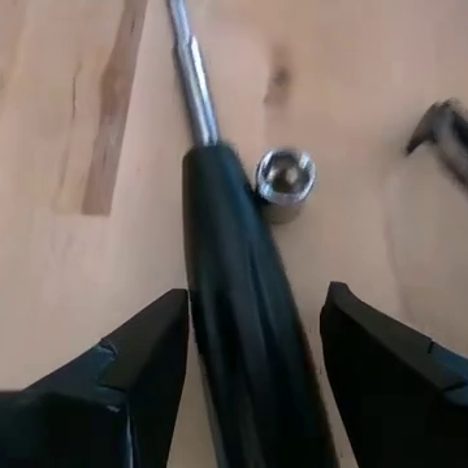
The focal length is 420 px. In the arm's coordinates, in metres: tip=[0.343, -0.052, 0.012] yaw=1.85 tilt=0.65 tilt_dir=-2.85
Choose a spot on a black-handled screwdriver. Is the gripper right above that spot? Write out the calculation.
Black-handled screwdriver: pixel (242, 326)
Where the gripper would land: (258, 311)
Error right in the picture ≈ -0.005 m
Error up in the picture ≈ -0.005 m
Picture right, in the arm's axes = (cos(yaw), sin(yaw)) = (cos(1.85), sin(1.85)) = (-0.276, 0.961)
Picture up, in the arm's axes = (-sin(yaw), cos(yaw)) = (-0.961, -0.276)
Move = error right · picture right + error up · picture up = -0.005 · (-0.276, 0.961) + (-0.005) · (-0.961, -0.276) = (0.006, -0.003) m
New position = tip + move = (0.343, -0.052) + (0.006, -0.003) = (0.349, -0.055) m
Distance to move = √(0.006² + (-0.003)²) = 0.007 m
Lined up (within 0.02 m)? 0.007 < 0.02, so yes
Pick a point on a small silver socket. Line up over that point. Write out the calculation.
Small silver socket: pixel (284, 176)
Where the gripper would land: (258, 311)
Error right in the picture ≈ 0.007 m
Error up in the picture ≈ 0.036 m
Picture right, in the arm's axes = (cos(yaw), sin(yaw)) = (cos(1.85), sin(1.85)) = (-0.276, 0.961)
Picture up, in the arm's axes = (-sin(yaw), cos(yaw)) = (-0.961, -0.276)
Move = error right · picture right + error up · picture up = 0.007 · (-0.276, 0.961) + 0.036 · (-0.961, -0.276) = (-0.037, -0.003) m
New position = tip + move = (0.343, -0.052) + (-0.037, -0.003) = (0.306, -0.055) m
Distance to move = √((-0.037)² + (-0.003)²) = 0.037 m
Lined up to begin with (within 0.02 m)? 0.037 ≥ 0.02, so no
